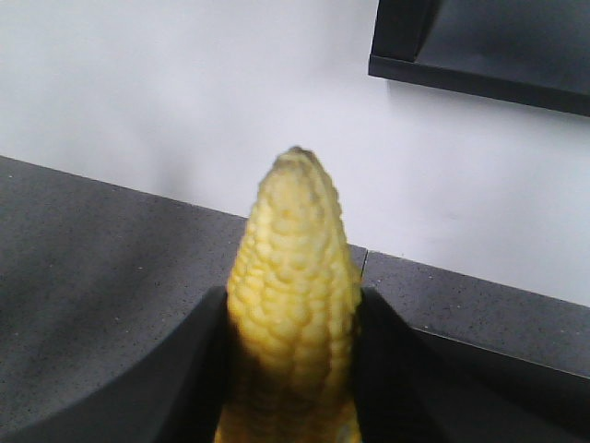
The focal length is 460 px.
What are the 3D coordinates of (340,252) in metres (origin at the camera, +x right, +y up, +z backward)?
(0.011, -0.010, -0.099)

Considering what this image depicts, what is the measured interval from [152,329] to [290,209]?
524 mm

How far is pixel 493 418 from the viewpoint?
67 millimetres

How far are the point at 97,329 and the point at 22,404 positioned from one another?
10.6 cm

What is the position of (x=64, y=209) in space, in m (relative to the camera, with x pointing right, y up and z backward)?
(-0.346, -0.006, -0.701)

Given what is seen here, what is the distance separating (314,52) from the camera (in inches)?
18.28

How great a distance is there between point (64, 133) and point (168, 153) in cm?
17.2

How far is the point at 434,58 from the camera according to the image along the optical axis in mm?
368

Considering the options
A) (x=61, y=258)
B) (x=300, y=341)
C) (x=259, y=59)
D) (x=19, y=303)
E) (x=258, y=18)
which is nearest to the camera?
(x=300, y=341)

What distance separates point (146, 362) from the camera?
81mm

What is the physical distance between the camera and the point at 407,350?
85 mm

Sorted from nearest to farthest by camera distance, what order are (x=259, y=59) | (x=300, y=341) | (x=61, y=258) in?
1. (x=300, y=341)
2. (x=259, y=59)
3. (x=61, y=258)

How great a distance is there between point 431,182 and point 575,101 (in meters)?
0.20

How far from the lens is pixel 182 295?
23.62 inches

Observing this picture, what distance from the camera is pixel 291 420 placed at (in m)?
0.10

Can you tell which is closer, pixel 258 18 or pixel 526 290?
pixel 258 18

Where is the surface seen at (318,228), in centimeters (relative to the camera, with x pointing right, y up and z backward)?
(0.6, -0.5, -9.6)

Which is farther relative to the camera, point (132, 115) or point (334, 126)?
point (132, 115)

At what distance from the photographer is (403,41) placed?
0.36 m

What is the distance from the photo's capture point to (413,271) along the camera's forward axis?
631 mm

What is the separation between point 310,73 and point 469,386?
44.0 centimetres

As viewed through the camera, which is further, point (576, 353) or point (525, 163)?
point (576, 353)

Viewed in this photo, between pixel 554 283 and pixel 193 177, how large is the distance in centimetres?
50.8
